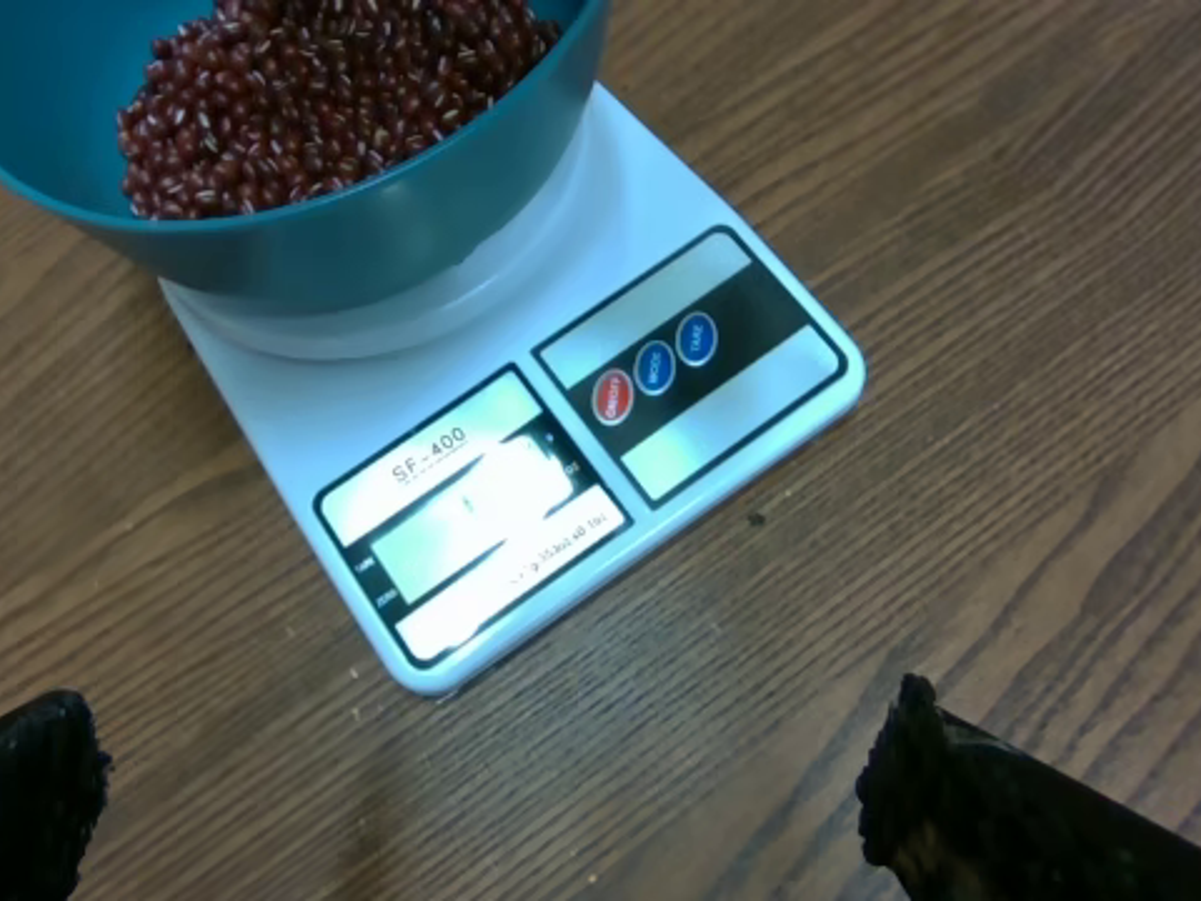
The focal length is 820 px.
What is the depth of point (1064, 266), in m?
0.237
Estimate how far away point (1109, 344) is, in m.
0.226
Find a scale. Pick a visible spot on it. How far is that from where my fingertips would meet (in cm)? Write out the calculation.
Where the fingertips would meet: pixel (492, 740), depth ≈ 9.5 cm
Scale: pixel (506, 421), depth ≈ 22.3 cm
Forward = object depth − fingertip depth = 22.3 − 9.5 = 12.8 cm
Right of the fingertips ≈ 0.3 cm
Down from the fingertips ≈ -4.2 cm
Straight-line distance = √(forward² + right² + down²) = √(12.8² + 0.3² + (-4.2)²) = 13.5 cm
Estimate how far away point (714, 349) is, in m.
0.224
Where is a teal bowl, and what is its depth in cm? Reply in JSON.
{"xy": [43, 58], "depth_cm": 21.9}
